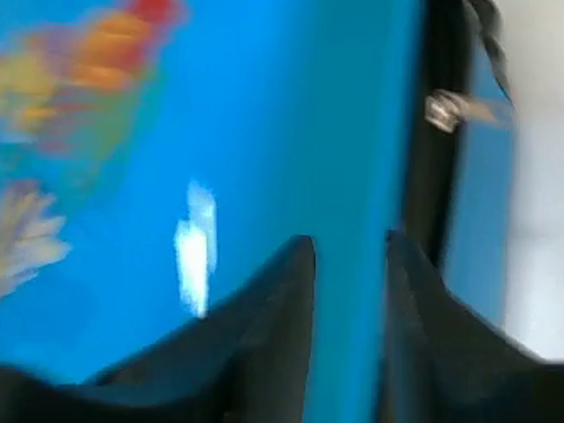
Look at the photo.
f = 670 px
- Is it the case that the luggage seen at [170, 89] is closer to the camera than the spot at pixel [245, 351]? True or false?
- False
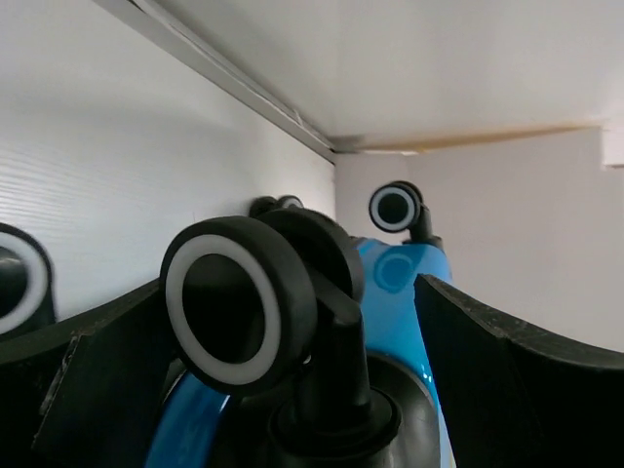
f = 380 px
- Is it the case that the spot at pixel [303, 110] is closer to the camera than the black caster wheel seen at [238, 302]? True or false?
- False
